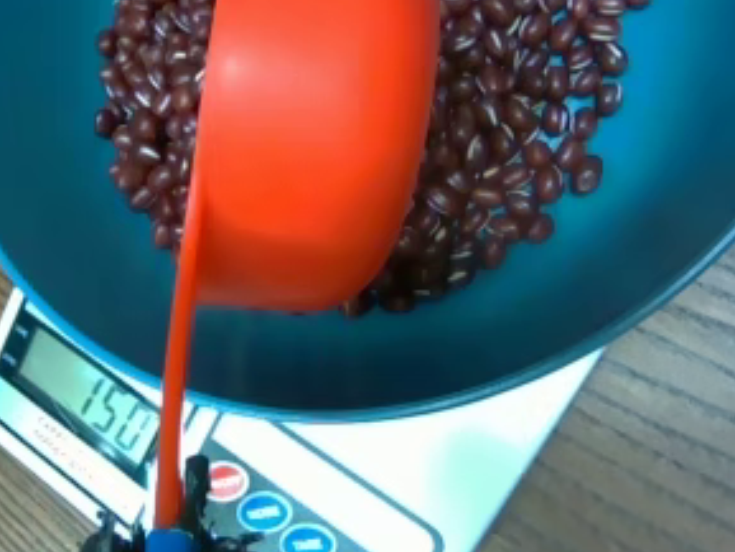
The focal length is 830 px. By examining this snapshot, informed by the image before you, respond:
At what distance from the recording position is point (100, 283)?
0.17m

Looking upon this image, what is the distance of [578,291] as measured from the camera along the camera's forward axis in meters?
0.17

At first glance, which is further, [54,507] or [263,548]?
[54,507]

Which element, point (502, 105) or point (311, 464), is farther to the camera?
point (311, 464)

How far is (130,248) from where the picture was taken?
0.19 meters

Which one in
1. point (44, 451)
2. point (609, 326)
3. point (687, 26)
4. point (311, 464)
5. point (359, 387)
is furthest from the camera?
point (44, 451)

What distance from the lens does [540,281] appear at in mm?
183

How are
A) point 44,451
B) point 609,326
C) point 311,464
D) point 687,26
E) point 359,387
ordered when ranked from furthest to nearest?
point 44,451 > point 311,464 > point 687,26 > point 359,387 > point 609,326

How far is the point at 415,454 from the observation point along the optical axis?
0.21 m

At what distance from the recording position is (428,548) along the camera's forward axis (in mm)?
213

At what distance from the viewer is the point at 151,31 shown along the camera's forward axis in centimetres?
19.9

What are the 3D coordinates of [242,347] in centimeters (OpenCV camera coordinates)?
(-2.7, 1.5, 17.5)

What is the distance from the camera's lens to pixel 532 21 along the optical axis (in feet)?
0.63

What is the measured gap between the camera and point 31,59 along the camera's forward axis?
0.19 meters

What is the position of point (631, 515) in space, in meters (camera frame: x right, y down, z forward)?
(0.064, 0.060, 0.225)

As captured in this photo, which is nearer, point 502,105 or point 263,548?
point 502,105

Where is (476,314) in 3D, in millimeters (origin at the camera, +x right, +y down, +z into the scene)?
(22, 8, 185)

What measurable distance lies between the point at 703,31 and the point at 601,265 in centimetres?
4.9

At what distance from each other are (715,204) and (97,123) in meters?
0.14

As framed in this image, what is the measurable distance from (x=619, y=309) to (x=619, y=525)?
11.1cm

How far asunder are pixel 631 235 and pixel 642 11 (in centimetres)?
5.3

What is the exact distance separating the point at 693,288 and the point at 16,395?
193 mm

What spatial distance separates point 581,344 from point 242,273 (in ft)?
0.17
